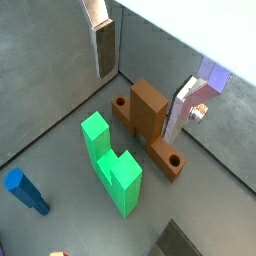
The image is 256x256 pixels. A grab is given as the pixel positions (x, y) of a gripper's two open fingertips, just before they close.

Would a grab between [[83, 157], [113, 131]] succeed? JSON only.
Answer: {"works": true}

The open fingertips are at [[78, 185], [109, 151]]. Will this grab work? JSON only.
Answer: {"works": false, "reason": "finger_hits_object"}

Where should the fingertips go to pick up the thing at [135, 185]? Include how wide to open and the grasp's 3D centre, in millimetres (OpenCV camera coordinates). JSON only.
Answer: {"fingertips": [[87, 172], [121, 132]], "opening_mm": 73, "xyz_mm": [-30, 26, 246]}

